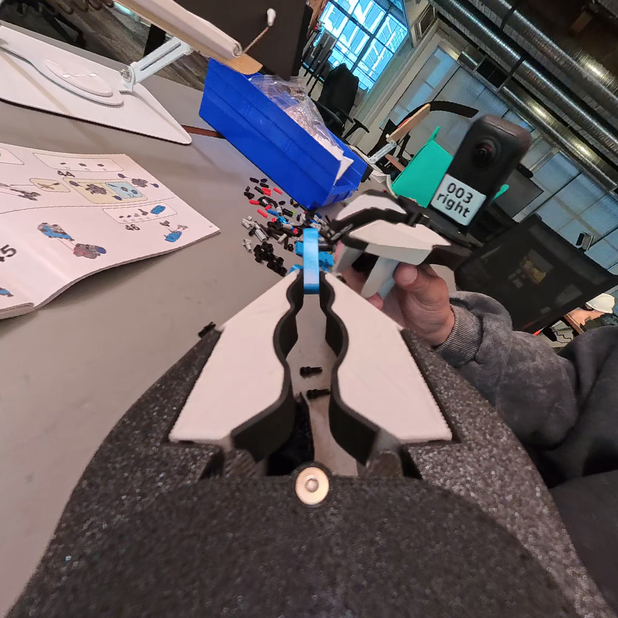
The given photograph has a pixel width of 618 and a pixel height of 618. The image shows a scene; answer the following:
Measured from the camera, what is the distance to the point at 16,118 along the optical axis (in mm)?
251

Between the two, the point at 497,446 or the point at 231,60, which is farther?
the point at 231,60

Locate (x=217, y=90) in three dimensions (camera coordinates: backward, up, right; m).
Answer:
(-0.471, 0.365, -0.152)

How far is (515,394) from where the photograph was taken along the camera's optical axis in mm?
327

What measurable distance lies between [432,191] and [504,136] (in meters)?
1.199

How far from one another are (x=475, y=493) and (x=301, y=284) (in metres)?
0.089

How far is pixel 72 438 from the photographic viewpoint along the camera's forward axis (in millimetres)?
140

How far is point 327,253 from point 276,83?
0.375 m

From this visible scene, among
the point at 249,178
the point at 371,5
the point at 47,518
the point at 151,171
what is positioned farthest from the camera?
the point at 371,5

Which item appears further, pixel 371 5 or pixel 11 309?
pixel 371 5

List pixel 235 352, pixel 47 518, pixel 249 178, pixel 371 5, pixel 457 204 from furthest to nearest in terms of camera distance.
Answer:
1. pixel 371 5
2. pixel 249 178
3. pixel 457 204
4. pixel 47 518
5. pixel 235 352

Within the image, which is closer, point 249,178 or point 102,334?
point 102,334

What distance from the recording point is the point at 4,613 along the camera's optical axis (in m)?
0.103

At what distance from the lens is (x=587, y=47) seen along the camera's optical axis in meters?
3.347

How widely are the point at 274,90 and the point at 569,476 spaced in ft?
2.341

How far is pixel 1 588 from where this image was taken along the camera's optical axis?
0.345 ft

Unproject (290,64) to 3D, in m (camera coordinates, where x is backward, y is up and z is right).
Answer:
(-0.423, 0.372, -0.027)

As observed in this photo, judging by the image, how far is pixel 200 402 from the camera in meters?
0.072

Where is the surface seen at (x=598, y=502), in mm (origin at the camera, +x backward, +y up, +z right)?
(-262, -177, 266)

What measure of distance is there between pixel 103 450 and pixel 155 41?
253.5cm

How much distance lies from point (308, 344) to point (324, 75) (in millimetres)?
4513

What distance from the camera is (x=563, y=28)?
3.379 m

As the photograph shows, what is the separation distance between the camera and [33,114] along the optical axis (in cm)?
26.7
